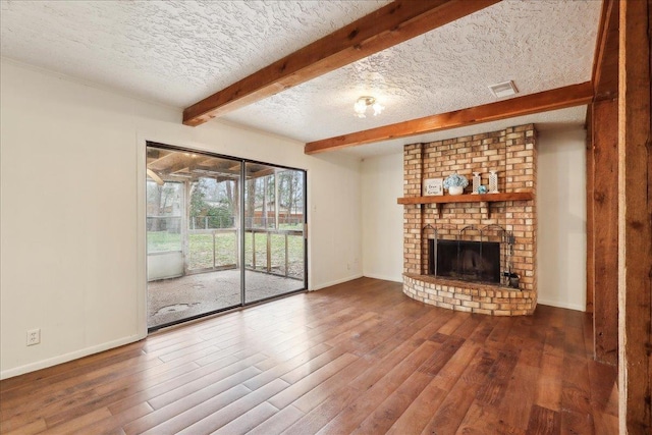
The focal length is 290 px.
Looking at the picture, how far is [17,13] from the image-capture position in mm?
1747

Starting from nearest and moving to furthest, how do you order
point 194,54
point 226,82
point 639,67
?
point 639,67 → point 194,54 → point 226,82

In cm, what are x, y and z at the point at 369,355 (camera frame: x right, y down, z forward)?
(39, 123, 263)

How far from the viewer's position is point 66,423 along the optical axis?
177 centimetres

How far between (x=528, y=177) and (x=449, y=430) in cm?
331

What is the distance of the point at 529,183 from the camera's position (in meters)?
3.79

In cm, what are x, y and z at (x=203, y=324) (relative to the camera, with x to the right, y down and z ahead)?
(-140, 122, 337)

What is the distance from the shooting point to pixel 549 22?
182 centimetres

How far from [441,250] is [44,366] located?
4692 millimetres

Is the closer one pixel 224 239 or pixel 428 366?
pixel 428 366

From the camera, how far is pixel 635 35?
1.01 meters

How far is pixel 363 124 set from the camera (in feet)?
12.9

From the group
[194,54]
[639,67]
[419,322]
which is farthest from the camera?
[419,322]

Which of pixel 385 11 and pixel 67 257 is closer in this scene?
pixel 385 11

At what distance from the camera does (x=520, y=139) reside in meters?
3.85

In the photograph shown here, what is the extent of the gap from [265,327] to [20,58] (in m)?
3.12

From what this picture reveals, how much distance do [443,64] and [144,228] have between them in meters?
3.16

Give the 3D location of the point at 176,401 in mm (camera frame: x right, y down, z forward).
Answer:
(-1004, 1241, 1983)

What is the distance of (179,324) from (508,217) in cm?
435

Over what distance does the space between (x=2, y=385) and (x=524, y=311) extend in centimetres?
502

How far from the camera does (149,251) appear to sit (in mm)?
3262

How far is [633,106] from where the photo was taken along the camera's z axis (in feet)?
3.31

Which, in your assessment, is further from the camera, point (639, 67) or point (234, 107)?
point (234, 107)
